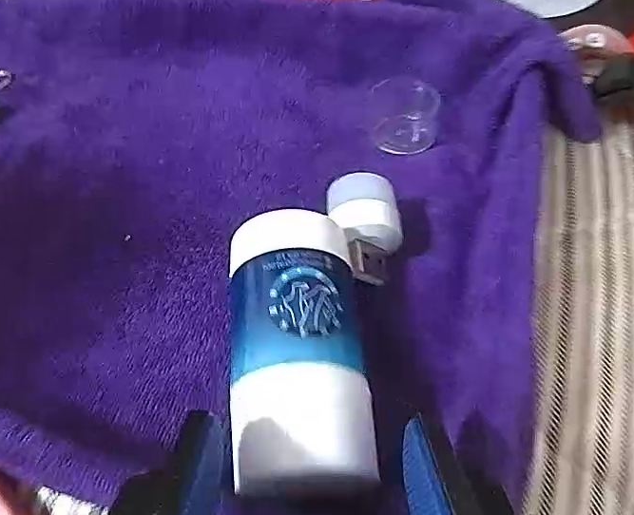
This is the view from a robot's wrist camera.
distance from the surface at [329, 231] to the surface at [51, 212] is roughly 124 millimeters
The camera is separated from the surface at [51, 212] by 219 millimeters.
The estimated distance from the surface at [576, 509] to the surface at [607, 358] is 52 millimeters.
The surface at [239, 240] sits 168 millimeters from the camera.
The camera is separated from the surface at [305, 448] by 126 millimeters.
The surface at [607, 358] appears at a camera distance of 174 millimeters.
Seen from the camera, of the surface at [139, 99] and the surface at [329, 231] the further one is the surface at [139, 99].
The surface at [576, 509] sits 146 millimeters from the camera.
